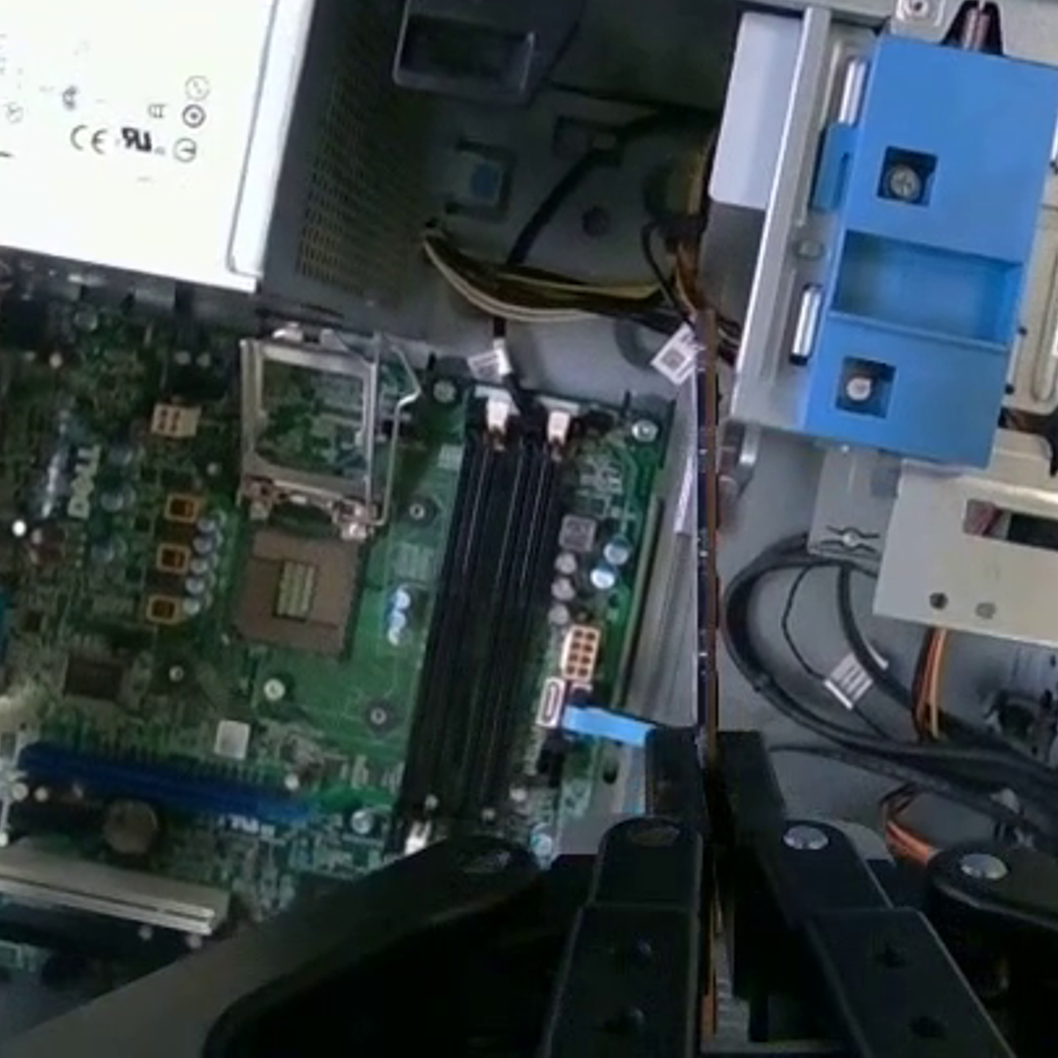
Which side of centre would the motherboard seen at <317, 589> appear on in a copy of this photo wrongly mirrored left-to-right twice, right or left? left
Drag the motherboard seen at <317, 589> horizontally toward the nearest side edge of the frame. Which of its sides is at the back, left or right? right
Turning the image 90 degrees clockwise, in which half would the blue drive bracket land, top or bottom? bottom
